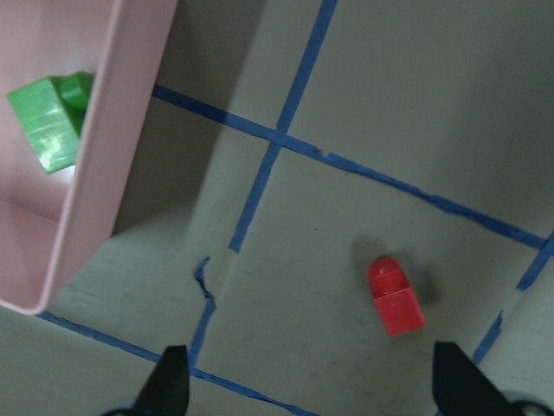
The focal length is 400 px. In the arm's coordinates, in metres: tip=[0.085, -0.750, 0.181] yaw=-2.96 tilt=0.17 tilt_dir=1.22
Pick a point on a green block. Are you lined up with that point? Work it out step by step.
Green block: at (48, 106)
Where the gripper would land: (312, 228)
Offset right in the image ≈ -0.186 m
Offset up in the image ≈ 0.101 m
Image right, in the arm's axes = (cos(yaw), sin(yaw)) = (cos(-2.96), sin(-2.96)) = (-0.984, -0.181)
Image up, in the arm's axes = (-sin(yaw), cos(yaw)) = (0.181, -0.984)
Move = offset right · image right + offset up · image up = -0.186 · (-0.984, -0.181) + 0.101 · (0.181, -0.984) = (0.201, -0.066) m
Goal = tip + move = (0.085, -0.750) + (0.201, -0.066) = (0.286, -0.816) m
Length of the move = √(0.201² + (-0.066)²) = 0.212 m
Lined up (within 0.02 m)? 0.212 ≥ 0.02, so no
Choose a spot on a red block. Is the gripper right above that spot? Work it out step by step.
Red block: at (395, 299)
Where the gripper would land: (312, 228)
Offset right in the image ≈ 0.064 m
Offset up in the image ≈ -0.046 m
Image right, in the arm's axes = (cos(yaw), sin(yaw)) = (cos(-2.96), sin(-2.96)) = (-0.984, -0.181)
Image up, in the arm's axes = (-sin(yaw), cos(yaw)) = (0.181, -0.984)
Move = offset right · image right + offset up · image up = 0.064 · (-0.984, -0.181) + (-0.046) · (0.181, -0.984) = (-0.071, 0.034) m
Goal = tip + move = (0.085, -0.750) + (-0.071, 0.034) = (0.014, -0.716) m
Length of the move = √((-0.071)² + 0.034²) = 0.079 m
Lined up (within 0.02 m)? 0.079 ≥ 0.02, so no
